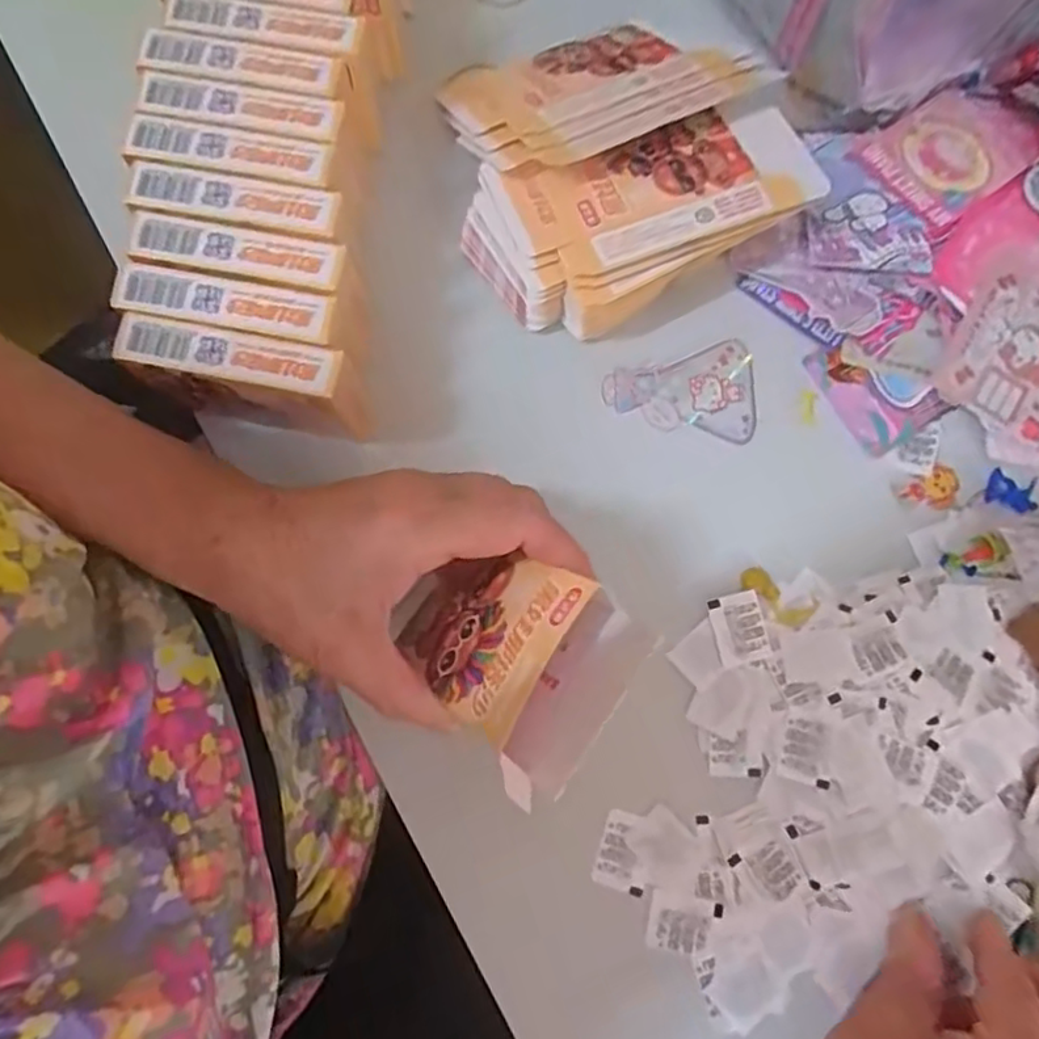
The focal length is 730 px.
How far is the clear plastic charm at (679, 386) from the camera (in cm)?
36.1
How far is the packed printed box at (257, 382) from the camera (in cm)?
32.1
